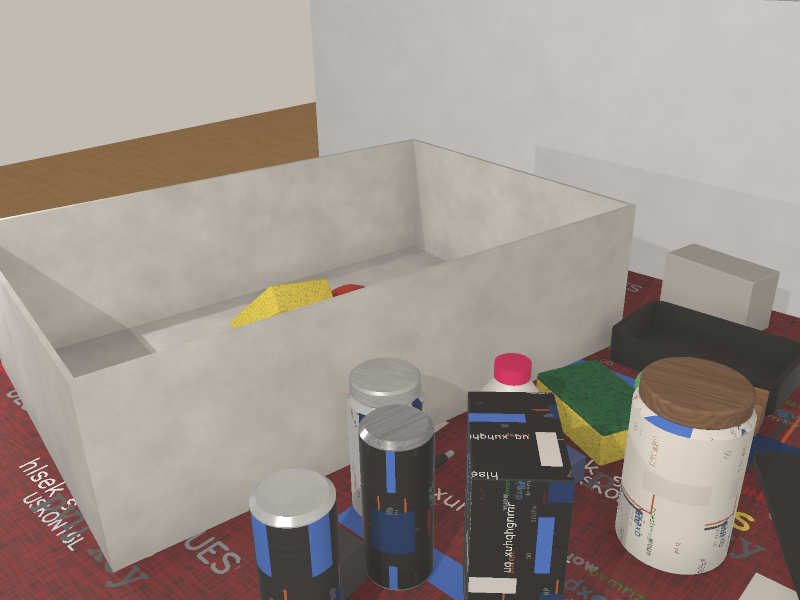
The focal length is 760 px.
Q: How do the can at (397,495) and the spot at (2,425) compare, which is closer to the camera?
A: The can at (397,495)
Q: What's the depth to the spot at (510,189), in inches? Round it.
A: 38 inches
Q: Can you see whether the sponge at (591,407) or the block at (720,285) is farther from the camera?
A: The block
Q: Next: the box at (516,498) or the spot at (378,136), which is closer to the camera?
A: The box at (516,498)
